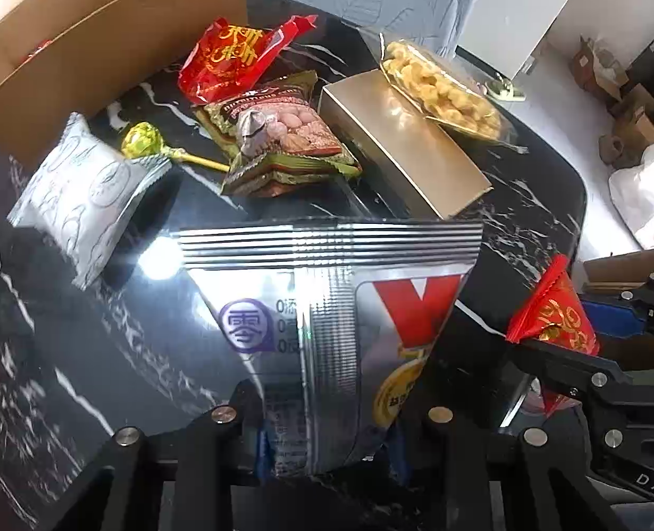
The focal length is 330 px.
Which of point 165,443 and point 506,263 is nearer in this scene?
point 165,443

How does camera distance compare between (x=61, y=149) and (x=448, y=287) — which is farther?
(x=61, y=149)

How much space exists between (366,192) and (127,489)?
0.18m

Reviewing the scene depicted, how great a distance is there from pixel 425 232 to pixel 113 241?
0.538ft

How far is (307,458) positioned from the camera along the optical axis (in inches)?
2.96

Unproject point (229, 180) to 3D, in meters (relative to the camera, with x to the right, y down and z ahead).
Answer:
(-0.047, -0.041, 0.147)

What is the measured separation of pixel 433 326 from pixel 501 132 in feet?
0.53

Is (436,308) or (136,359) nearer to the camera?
(436,308)

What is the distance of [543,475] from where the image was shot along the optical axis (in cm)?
4.9

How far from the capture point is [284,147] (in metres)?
0.15

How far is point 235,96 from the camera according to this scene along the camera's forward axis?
171mm

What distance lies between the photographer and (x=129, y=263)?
0.535 feet

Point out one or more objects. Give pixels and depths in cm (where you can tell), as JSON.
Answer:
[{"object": "black marble table", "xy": [66, 335], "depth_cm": 14.7}, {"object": "nut bag", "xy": [277, 135], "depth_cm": 14.9}, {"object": "green lollipop", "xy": [145, 148], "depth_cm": 16.3}, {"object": "silver snack packet", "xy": [330, 314], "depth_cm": 6.8}, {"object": "white pillow packet", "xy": [87, 187], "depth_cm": 13.5}, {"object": "open cardboard box", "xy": [82, 29]}]

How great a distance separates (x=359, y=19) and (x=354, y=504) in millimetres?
644

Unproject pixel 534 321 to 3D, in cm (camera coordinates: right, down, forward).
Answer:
(9.0, 2.4, 11.8)

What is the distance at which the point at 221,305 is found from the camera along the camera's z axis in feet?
0.22

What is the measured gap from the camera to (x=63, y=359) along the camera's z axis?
14.3 centimetres

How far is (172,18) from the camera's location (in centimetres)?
16.7
